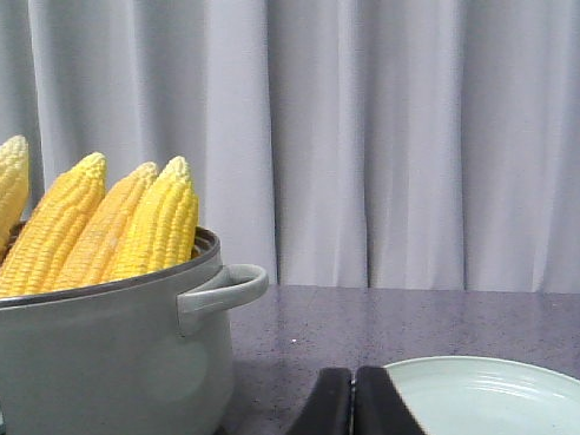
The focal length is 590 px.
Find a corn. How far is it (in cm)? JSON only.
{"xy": [28, 271], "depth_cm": 39.0}
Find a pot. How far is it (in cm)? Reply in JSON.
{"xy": [107, 382], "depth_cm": 28.9}
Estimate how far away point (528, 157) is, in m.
0.732
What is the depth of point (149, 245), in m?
0.370
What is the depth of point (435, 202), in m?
0.742
